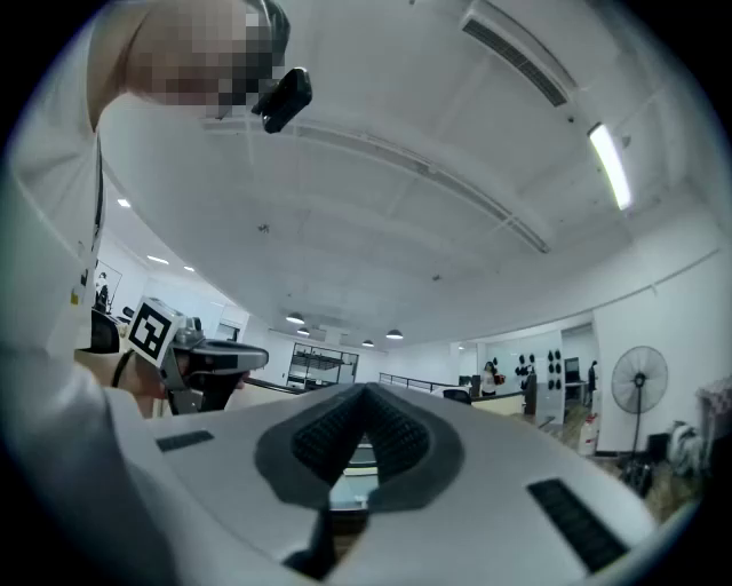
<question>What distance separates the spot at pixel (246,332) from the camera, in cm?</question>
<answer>About 501.2 centimetres.</answer>
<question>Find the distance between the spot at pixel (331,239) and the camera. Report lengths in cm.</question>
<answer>About 336.7 centimetres.</answer>
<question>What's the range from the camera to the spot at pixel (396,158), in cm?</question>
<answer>About 167.4 centimetres.</answer>
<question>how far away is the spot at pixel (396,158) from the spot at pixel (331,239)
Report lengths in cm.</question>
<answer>About 205.4 centimetres.</answer>
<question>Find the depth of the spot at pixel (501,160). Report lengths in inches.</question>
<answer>About 54.5 inches.</answer>
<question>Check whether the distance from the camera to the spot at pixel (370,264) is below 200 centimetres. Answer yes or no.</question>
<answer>No.</answer>
